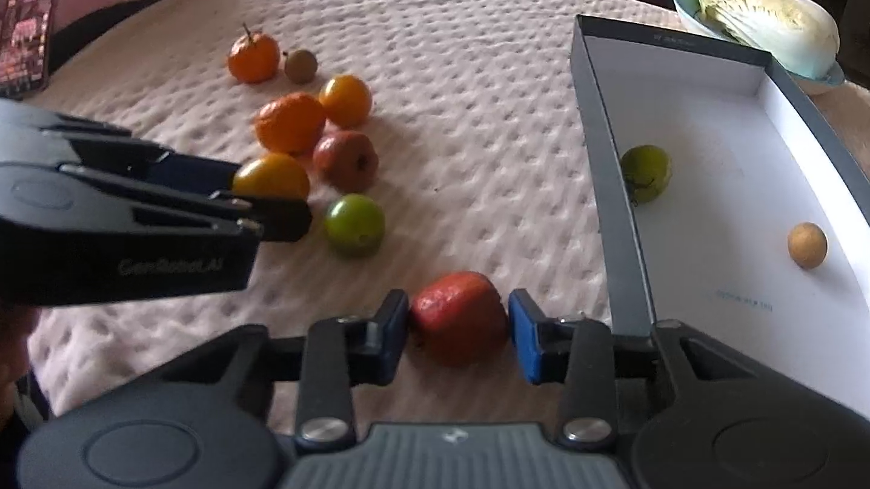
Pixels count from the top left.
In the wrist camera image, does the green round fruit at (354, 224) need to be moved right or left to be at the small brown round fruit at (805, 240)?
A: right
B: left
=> A
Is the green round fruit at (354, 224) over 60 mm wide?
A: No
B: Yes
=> A
